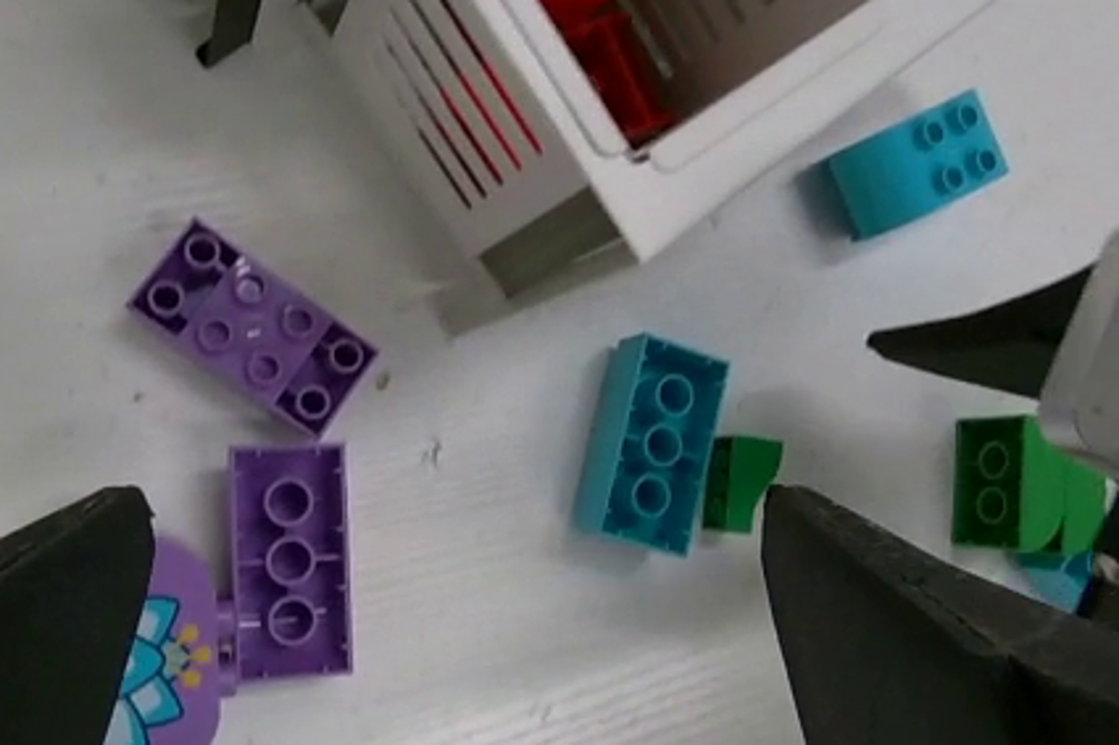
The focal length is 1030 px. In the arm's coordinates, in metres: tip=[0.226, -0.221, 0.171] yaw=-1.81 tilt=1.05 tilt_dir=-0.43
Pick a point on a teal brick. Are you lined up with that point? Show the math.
Teal brick: at (651, 440)
Going straight down, the gripper lands at: (302, 518)
Gap right in the image ≈ 0.111 m
Gap up in the image ≈ 0.025 m
Image right, in the arm's axes = (cos(yaw), sin(yaw)) = (cos(-1.81), sin(-1.81)) = (-0.237, -0.972)
Image up, in the arm's axes = (-sin(yaw), cos(yaw)) = (0.972, -0.237)
Move = gap right * image right + gap up * image up = 0.111 * (-0.237, -0.972) + 0.025 * (0.972, -0.237) = (-0.002, -0.114) m
New position = tip + move = (0.226, -0.221) + (-0.002, -0.114) = (0.224, -0.335) m
Distance to move = sqrt((-0.002)^2 + (-0.114)^2) = 0.114 m
Lined up (within 0.02 m)? 0.114 >= 0.02, so no
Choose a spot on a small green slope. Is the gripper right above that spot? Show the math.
Small green slope: at (746, 483)
Going straight down, the gripper lands at: (302, 518)
Gap right in the image ≈ 0.143 m
Gap up in the image ≈ 0.012 m
Image right, in the arm's axes = (cos(yaw), sin(yaw)) = (cos(-1.81), sin(-1.81)) = (-0.237, -0.972)
Image up, in the arm's axes = (-sin(yaw), cos(yaw)) = (0.972, -0.237)
Move = gap right * image right + gap up * image up = 0.143 * (-0.237, -0.972) + 0.012 * (0.972, -0.237) = (-0.022, -0.142) m
New position = tip + move = (0.226, -0.221) + (-0.022, -0.142) = (0.204, -0.363) m
Distance to move = sqrt((-0.022)^2 + (-0.142)^2) = 0.144 m
Lined up (within 0.02 m)? 0.144 >= 0.02, so no
